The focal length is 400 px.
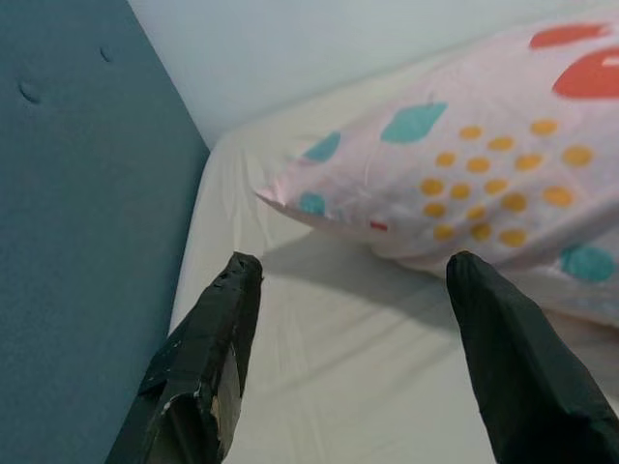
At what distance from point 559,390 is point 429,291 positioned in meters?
0.304

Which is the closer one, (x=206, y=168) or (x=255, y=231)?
(x=255, y=231)

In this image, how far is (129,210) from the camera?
0.487 meters

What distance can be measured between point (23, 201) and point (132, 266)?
13.8 centimetres

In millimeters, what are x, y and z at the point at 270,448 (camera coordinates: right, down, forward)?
(-32, 166, 301)

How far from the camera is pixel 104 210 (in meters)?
0.439

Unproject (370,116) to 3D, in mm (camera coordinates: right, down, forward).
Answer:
(54, -105, 361)

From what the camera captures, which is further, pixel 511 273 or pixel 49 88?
pixel 49 88

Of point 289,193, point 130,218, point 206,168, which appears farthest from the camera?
point 206,168

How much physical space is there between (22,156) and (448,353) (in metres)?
0.408

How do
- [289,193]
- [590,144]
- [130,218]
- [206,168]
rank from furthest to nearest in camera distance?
[206,168] > [130,218] > [289,193] > [590,144]

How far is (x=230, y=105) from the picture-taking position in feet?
2.826

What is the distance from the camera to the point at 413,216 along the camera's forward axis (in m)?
0.298

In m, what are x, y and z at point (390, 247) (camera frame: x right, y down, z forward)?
(0.065, 0.014, 0.331)

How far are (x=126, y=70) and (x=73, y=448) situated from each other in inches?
21.34

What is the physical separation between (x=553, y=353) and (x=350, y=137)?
1.008 ft

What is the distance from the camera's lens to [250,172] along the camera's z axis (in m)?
0.692

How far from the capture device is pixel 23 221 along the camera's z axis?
1.088 feet

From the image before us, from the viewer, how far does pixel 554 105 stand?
0.827 ft

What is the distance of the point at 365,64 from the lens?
2.775 feet

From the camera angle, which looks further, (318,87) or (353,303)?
(318,87)

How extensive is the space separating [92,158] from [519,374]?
493 millimetres

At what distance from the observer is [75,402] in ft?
1.038
